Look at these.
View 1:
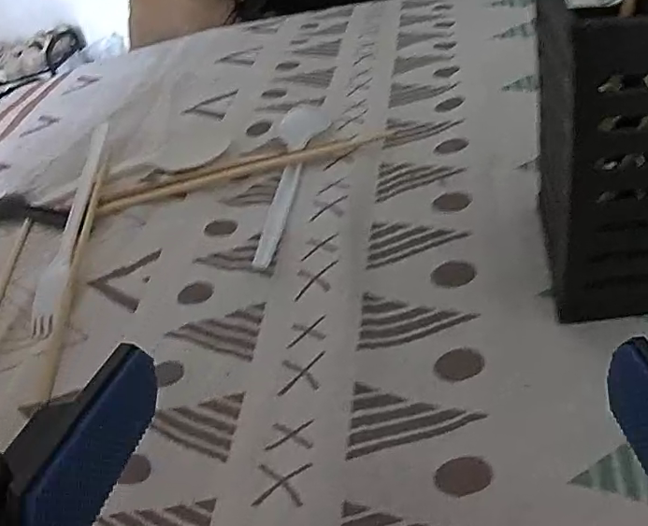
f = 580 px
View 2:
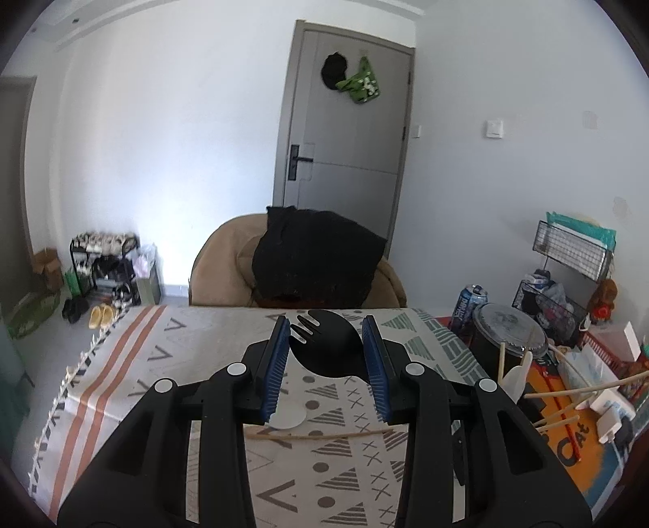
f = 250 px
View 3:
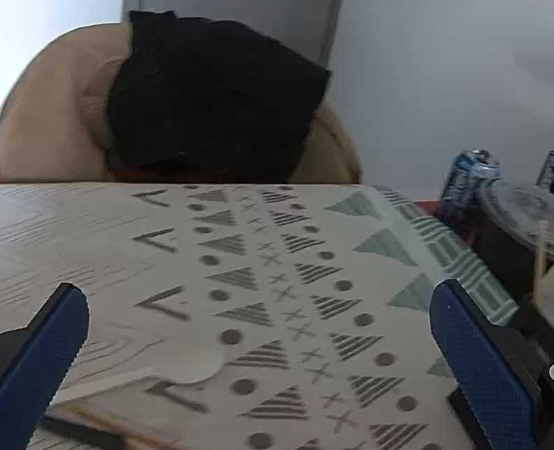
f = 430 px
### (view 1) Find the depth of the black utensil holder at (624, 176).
It's roughly 0.159 m from the lens.

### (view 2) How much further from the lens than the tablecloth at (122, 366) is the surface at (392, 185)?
1.419 m behind.

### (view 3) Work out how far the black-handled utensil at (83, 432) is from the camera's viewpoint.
Roughly 0.237 m.

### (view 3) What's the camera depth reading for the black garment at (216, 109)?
Roughly 0.539 m from the viewpoint.

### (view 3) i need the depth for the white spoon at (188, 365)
Roughly 0.305 m from the viewpoint.

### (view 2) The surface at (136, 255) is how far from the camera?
Depth: 1.378 m.

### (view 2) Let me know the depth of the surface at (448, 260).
The surface at (448, 260) sits about 1.193 m away.

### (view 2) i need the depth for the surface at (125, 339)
The surface at (125, 339) sits about 0.321 m away.

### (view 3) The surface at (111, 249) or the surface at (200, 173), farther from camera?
The surface at (200, 173) is the more distant one.

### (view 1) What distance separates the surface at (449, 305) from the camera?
It's about 0.229 m away.

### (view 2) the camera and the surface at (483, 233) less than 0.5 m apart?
No

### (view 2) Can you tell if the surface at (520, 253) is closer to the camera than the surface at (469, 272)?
Yes

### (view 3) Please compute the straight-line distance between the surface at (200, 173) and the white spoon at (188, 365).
Somewhere around 0.307 m.

